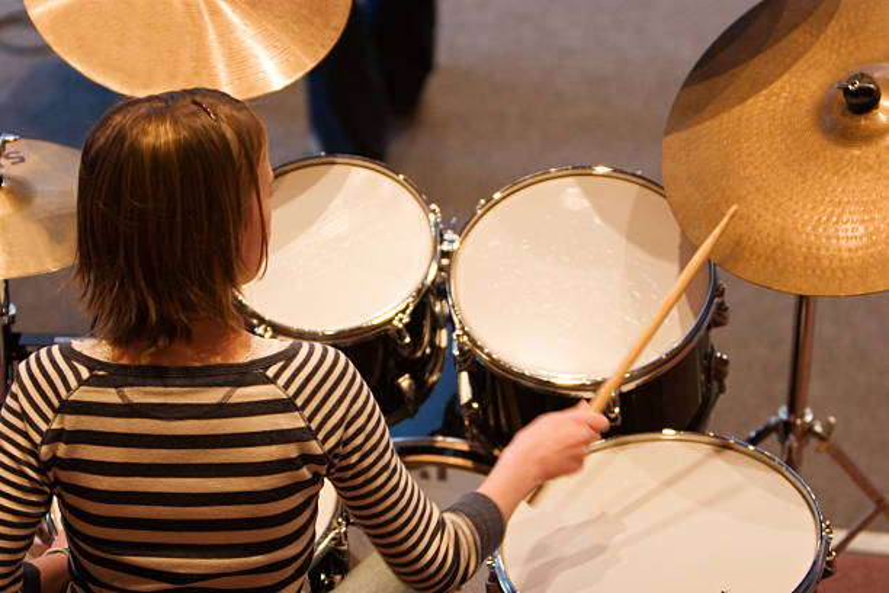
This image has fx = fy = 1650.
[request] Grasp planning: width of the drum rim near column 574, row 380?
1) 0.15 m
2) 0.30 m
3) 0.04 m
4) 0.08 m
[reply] 2
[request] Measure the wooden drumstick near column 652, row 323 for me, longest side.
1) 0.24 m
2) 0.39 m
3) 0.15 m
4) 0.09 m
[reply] 2
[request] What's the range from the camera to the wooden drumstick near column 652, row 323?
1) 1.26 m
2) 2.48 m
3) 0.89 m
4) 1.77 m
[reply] 4
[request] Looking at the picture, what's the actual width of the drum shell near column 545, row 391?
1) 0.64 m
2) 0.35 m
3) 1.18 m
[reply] 2
